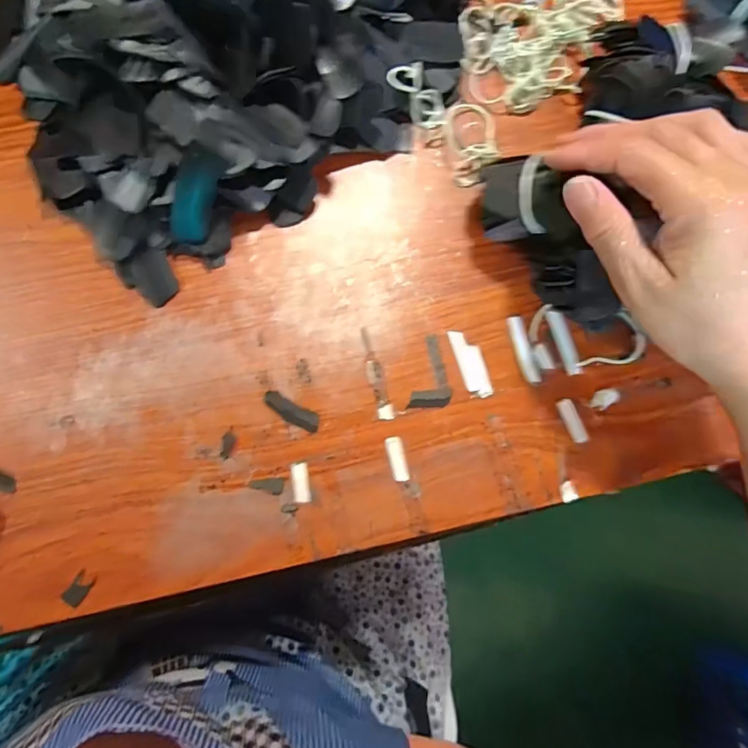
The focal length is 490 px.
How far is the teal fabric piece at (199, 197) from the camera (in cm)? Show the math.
Edges: (204, 150), (184, 244)
True size ~ 6.5 cm
Size in pixels = sqrt((204 - 184)**2 + (244 - 150)**2) = 96 px
Depth = focal length * true size / size in pixels = 490 * 6.5 / 96 = 33.2 cm
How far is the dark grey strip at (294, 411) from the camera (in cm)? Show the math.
Edges: (263, 396), (319, 427)
True size ~ 4.1 cm
Size in pixels = sqrt((319 - 263)**2 + (427 - 396)**2) = 64 px
Depth = focal length * true size / size in pixels = 490 * 4.1 / 64 = 31.4 cm
